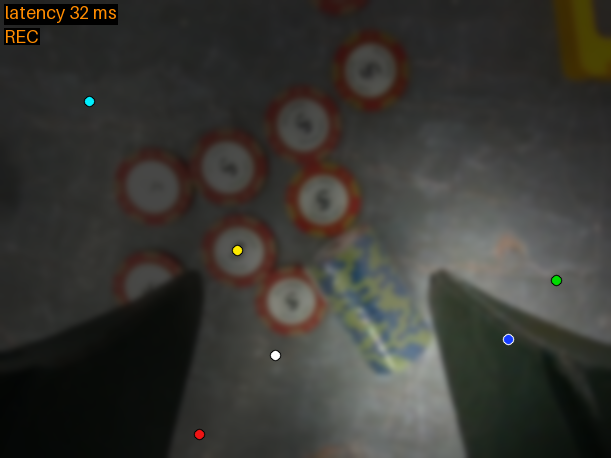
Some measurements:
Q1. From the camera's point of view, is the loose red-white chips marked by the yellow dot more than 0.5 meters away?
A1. No

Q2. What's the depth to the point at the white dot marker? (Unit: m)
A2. 0.236 meters

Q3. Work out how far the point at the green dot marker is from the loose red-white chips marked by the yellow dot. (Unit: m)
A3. 0.185 meters

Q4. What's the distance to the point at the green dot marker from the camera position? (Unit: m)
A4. 0.236 meters

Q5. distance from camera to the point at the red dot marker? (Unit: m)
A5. 0.242 meters

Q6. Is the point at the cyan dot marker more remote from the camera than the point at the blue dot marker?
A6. Yes

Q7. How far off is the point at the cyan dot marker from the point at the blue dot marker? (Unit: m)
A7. 0.215 meters

